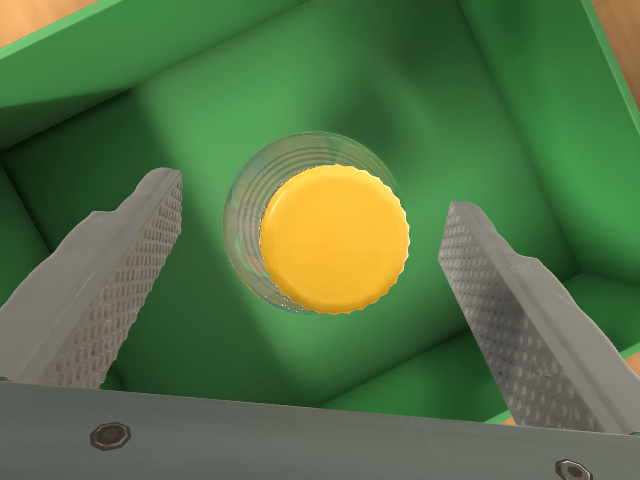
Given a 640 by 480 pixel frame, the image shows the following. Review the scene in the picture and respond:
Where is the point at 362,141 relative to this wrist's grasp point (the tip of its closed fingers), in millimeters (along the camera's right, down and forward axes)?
(26, -48, 122)

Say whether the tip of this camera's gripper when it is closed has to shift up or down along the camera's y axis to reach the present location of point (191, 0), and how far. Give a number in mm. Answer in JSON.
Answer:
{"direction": "up", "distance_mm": 94}

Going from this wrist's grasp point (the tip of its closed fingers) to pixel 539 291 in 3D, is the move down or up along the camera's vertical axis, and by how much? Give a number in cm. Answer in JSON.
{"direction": "down", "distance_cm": 2.2}

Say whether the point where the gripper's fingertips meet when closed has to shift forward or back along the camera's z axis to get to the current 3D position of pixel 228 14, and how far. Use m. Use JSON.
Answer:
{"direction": "forward", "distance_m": 0.074}

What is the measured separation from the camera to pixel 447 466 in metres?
0.072

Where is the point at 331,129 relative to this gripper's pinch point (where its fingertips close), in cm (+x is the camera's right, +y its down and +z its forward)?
(0.9, -5.5, 12.0)

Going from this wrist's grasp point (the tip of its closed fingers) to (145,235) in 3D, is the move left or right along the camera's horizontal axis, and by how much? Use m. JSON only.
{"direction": "left", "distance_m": 0.045}

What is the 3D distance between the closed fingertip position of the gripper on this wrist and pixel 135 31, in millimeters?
120

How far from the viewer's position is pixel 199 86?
12.68 inches

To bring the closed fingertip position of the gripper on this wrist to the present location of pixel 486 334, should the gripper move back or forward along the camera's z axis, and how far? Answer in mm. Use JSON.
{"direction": "back", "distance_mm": 50}

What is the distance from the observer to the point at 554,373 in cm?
11.9

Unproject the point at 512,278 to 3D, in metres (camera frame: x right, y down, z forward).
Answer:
(0.051, 0.010, 0.152)

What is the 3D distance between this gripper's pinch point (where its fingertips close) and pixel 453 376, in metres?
0.133

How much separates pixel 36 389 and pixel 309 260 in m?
0.056

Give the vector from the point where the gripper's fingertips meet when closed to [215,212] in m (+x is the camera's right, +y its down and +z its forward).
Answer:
(-0.058, -0.007, 0.119)

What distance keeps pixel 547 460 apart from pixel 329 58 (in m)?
0.284

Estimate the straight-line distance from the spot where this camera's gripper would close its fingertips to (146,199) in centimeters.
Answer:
6.3

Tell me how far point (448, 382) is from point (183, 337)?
0.151 m

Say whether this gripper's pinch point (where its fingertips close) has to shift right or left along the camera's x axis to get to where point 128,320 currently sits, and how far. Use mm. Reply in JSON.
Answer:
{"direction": "left", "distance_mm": 47}

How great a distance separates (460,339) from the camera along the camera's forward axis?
0.333 metres
